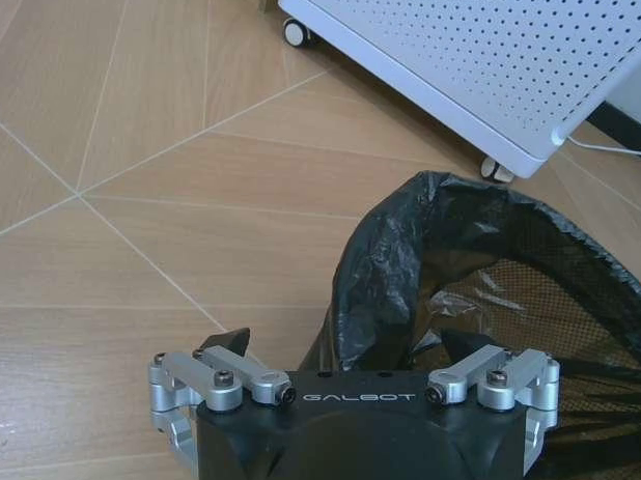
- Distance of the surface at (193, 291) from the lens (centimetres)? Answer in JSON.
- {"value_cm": 44.0}
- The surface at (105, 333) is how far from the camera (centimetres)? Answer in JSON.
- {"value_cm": 38.8}
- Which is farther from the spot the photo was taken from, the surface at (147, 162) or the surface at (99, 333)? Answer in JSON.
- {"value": "surface at (147, 162)"}
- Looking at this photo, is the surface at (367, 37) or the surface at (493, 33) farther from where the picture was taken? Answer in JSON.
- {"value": "surface at (367, 37)"}
